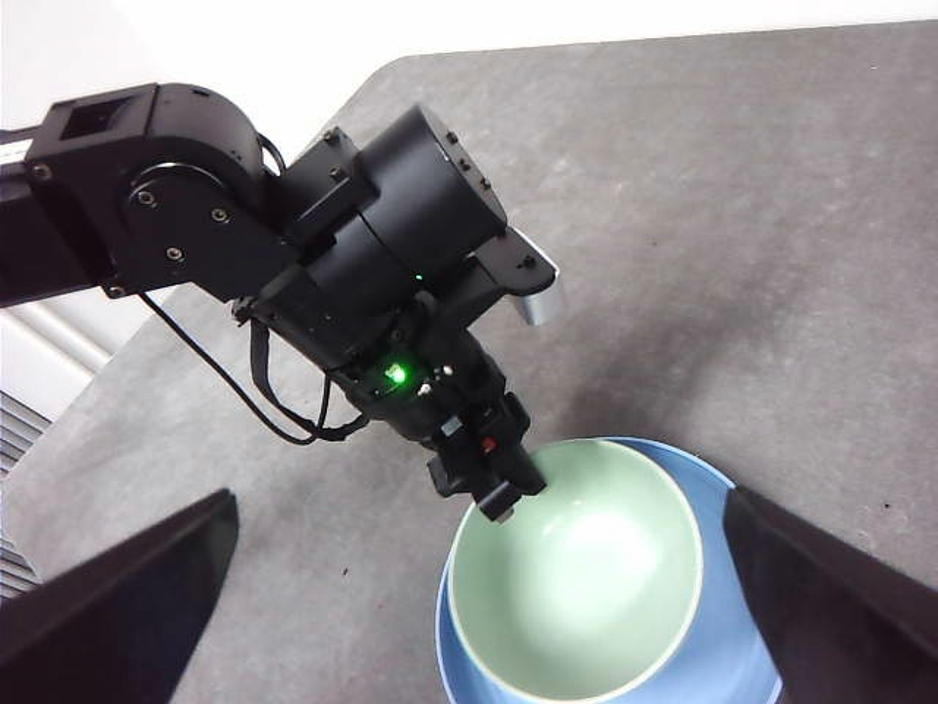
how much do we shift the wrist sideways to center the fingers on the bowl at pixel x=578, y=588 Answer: 57 millimeters right
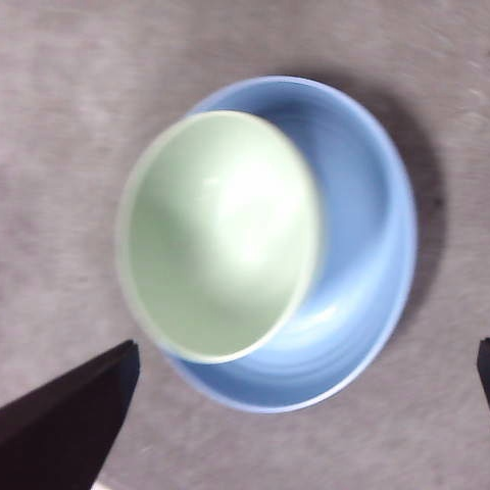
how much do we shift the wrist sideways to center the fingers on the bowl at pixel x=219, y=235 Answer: 61 millimeters left
